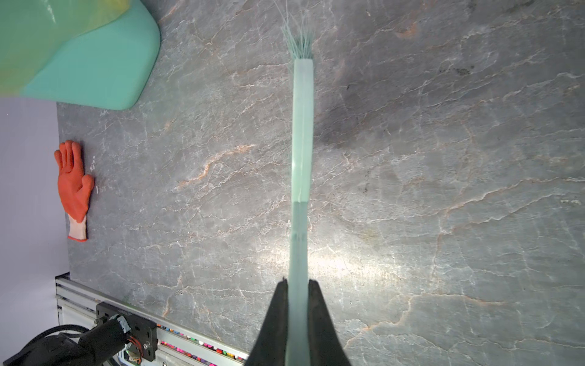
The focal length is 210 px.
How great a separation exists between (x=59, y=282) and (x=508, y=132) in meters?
0.98

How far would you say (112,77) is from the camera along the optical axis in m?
0.32

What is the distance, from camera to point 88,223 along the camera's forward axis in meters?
0.49

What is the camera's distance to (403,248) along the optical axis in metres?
0.23

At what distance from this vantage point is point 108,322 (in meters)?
0.43

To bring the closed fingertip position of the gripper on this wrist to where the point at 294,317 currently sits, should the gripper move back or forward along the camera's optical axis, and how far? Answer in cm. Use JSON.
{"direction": "back", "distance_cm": 1.9}

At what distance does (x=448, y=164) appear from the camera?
0.684ft

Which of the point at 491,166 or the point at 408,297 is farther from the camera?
the point at 408,297

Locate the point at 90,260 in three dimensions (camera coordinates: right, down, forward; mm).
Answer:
(-502, 191, 500)

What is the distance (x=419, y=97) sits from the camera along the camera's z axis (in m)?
0.21

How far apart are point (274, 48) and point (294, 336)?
298mm

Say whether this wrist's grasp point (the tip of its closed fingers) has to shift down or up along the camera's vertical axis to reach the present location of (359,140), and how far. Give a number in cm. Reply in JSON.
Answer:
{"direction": "up", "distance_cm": 9.0}

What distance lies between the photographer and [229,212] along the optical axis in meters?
0.32

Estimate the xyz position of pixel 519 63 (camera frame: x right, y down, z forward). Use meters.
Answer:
(0.201, -0.095, 0.184)

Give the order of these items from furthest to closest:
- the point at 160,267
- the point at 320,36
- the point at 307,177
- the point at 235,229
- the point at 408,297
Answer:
1. the point at 160,267
2. the point at 235,229
3. the point at 320,36
4. the point at 408,297
5. the point at 307,177

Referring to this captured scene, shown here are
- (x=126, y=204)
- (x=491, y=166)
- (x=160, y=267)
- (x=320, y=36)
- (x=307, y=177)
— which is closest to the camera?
(x=307, y=177)

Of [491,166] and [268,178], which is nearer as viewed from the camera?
[491,166]

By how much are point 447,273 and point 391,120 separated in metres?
0.16

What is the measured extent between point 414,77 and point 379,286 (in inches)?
8.71

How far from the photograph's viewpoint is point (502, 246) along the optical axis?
0.20m

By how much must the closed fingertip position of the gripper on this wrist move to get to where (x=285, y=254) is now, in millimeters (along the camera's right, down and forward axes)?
(-13, 51, 191)

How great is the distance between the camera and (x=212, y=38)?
0.32 meters

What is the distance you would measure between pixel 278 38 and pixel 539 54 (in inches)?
10.43

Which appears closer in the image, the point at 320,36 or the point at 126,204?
the point at 320,36

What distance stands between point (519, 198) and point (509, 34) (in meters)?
0.14

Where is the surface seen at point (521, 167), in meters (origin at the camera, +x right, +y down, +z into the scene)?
(0.206, -0.008, 0.187)

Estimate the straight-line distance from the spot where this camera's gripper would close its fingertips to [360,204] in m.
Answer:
0.17
